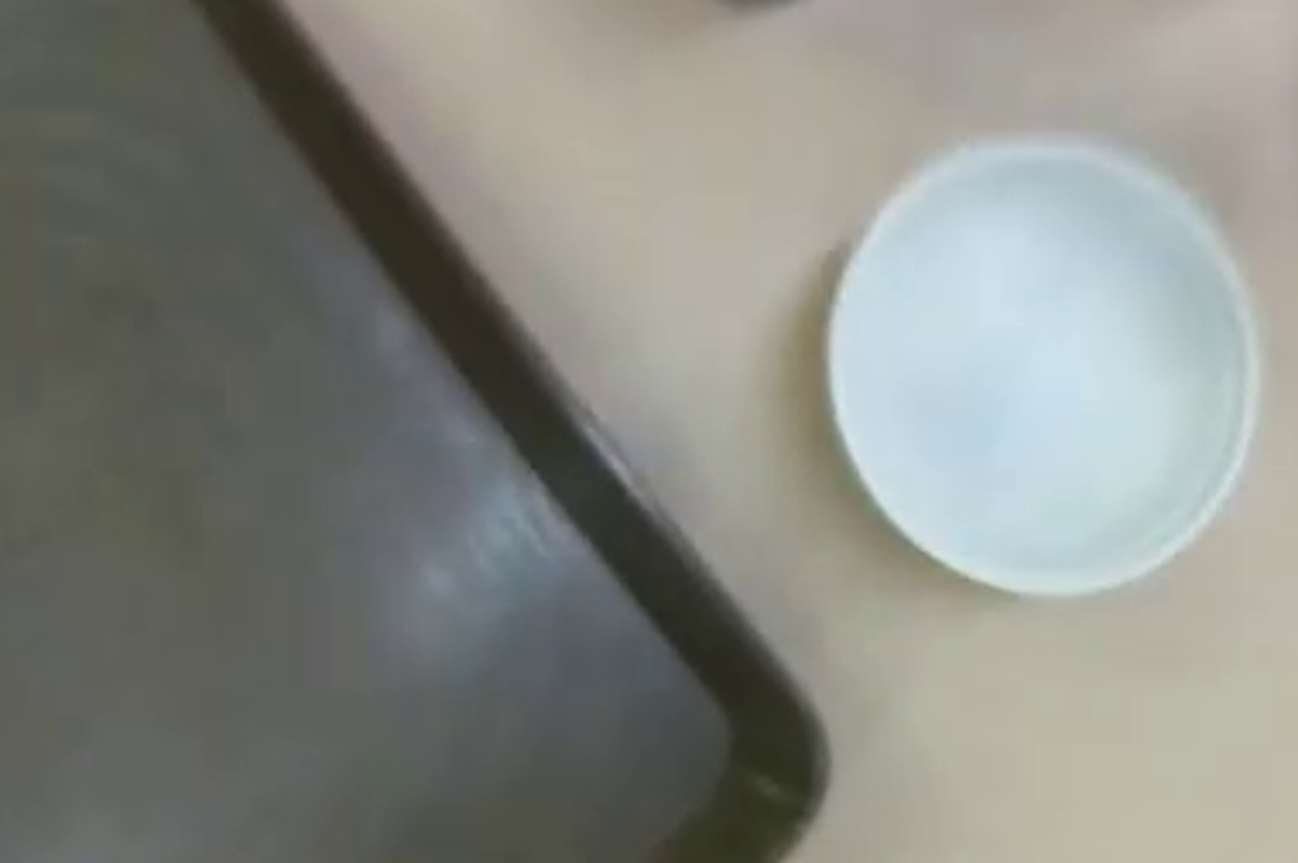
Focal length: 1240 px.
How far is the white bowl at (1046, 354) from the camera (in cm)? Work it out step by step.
True size ≈ 12.6 cm
Edges: (1044, 138), (1044, 594)
Size in pixels = 594 - 138 = 456 px
Depth = focal length · true size / size in pixels = 1240 · 12.6 / 456 = 34.3 cm
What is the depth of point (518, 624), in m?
0.315
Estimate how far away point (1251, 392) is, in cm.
33.9
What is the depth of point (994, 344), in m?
0.340
